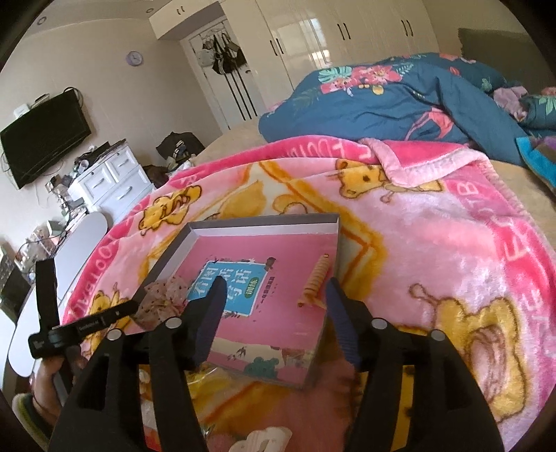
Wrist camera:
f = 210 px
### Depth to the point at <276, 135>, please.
623 millimetres

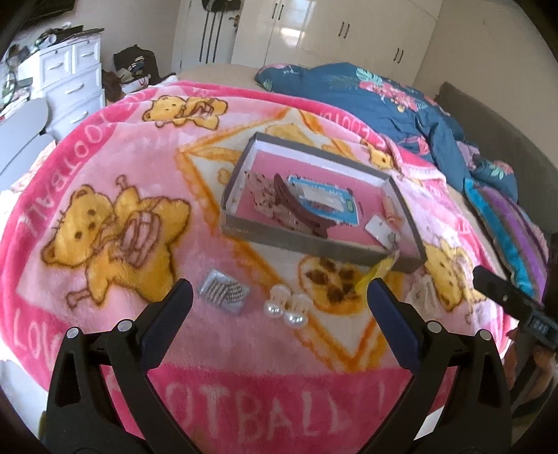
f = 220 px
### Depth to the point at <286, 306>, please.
188 millimetres

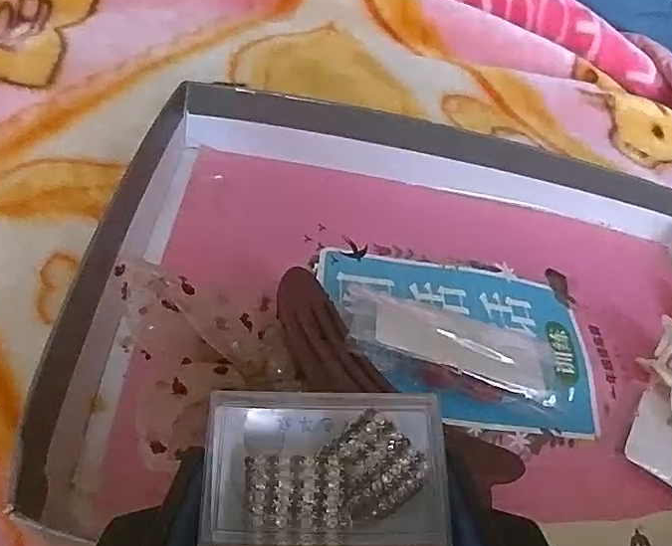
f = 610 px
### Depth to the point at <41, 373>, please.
161 millimetres

